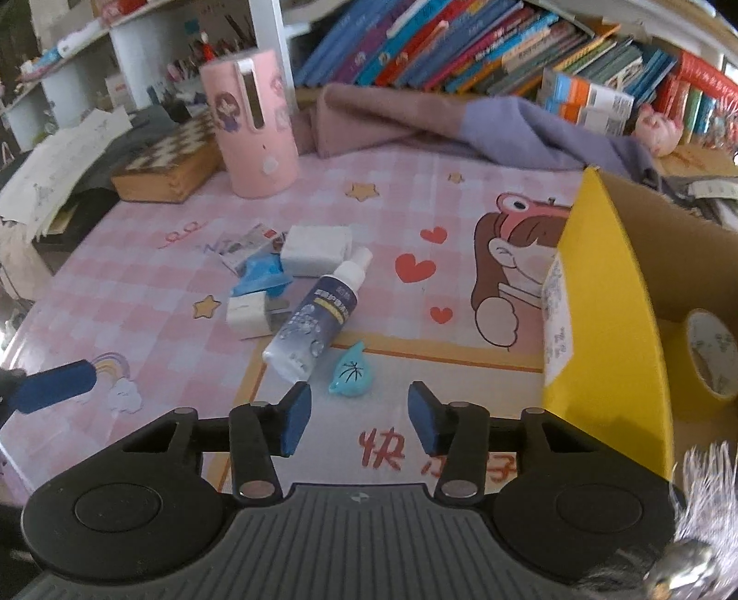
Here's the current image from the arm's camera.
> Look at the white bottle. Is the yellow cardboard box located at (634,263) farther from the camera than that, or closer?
closer
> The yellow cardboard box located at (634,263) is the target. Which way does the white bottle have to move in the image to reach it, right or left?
right
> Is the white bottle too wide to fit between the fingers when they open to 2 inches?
nope
